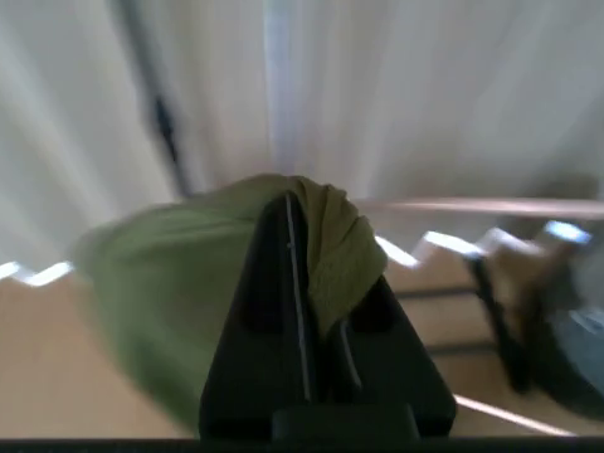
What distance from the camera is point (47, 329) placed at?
1134 mm

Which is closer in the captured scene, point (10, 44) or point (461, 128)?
point (10, 44)

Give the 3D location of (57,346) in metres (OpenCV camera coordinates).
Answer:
(-0.687, 0.337, 1.110)

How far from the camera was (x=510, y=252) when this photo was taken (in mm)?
1290

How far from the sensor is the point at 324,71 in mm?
720

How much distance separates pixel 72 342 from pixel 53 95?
75.9 centimetres

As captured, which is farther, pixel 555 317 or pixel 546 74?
pixel 555 317

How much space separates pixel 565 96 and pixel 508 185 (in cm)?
27.8

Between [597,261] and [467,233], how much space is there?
1.522ft

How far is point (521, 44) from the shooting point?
2.411 feet

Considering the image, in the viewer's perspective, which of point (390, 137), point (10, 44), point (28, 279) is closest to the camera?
point (10, 44)

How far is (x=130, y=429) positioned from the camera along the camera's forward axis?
101.5 centimetres

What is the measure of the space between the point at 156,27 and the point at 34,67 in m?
0.198

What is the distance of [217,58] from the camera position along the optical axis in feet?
2.173

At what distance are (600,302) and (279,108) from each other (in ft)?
2.125

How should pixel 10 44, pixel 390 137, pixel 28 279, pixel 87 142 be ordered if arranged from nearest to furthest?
1. pixel 10 44
2. pixel 87 142
3. pixel 390 137
4. pixel 28 279

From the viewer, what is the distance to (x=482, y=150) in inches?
38.25

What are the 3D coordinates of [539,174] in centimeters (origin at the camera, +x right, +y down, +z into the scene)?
(56.5, -12.6, 104.0)

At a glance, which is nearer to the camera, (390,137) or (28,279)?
(390,137)

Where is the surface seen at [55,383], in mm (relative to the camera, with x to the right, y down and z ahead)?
(-661, 421, 1061)

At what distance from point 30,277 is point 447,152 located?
3.847 feet

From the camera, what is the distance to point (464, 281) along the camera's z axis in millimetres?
1245

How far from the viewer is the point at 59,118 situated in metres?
0.683
